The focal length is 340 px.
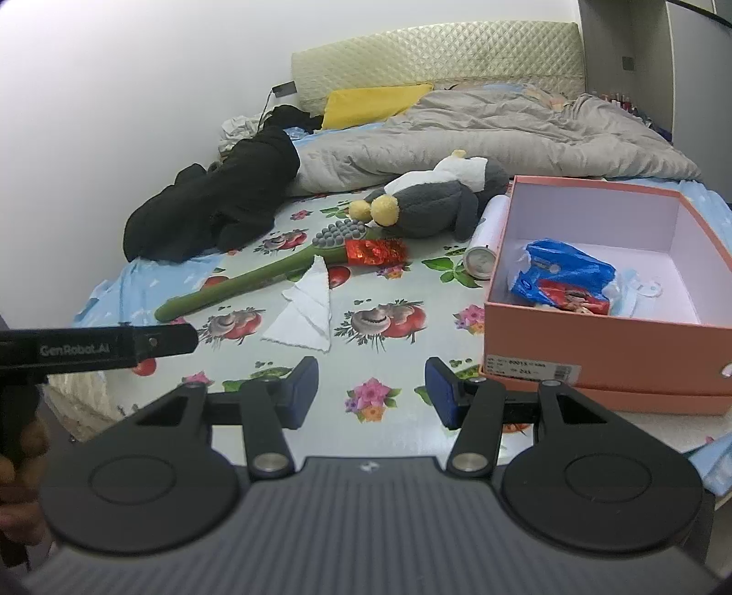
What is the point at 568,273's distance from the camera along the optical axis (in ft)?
1.277

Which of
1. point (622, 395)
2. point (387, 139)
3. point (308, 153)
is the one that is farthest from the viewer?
point (308, 153)

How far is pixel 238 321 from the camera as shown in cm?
52.2

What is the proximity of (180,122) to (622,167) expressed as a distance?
199.7 centimetres

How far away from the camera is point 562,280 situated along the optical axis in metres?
0.393

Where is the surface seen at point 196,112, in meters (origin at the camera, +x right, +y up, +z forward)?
(-1.023, 0.989, 1.600)

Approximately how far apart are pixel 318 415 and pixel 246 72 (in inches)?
95.32

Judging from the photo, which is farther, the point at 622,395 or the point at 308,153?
the point at 308,153

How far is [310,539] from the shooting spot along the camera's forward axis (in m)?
0.038

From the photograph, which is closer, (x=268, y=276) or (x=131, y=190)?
(x=268, y=276)

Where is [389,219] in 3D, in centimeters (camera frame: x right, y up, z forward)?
(2.8, 10.1, 53.6)

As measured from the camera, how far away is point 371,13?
161.9cm

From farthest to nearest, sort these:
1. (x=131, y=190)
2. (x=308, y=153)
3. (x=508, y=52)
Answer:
(x=508, y=52) → (x=131, y=190) → (x=308, y=153)

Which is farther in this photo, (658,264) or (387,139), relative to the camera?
(387,139)

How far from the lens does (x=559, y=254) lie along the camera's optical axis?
1.290ft

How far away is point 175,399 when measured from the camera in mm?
77

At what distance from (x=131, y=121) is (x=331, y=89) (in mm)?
1221

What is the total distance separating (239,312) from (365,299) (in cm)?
21.9

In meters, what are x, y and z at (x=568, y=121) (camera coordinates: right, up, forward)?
(0.631, 0.517, 0.866)

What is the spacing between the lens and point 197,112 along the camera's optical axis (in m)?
1.614

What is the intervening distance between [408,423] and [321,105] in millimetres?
2116

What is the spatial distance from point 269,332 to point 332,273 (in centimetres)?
15.9

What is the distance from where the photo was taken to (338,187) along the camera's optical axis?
88.7 centimetres
